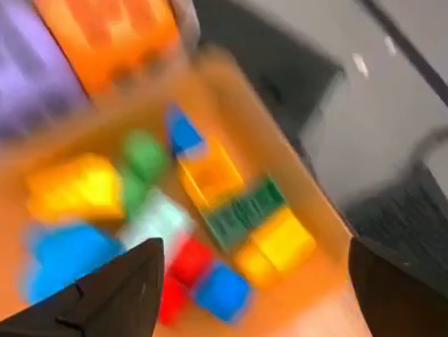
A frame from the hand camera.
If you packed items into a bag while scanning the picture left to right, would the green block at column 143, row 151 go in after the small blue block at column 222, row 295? no
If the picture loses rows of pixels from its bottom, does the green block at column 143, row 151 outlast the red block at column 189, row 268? yes
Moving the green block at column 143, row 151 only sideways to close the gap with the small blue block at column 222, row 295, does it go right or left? right
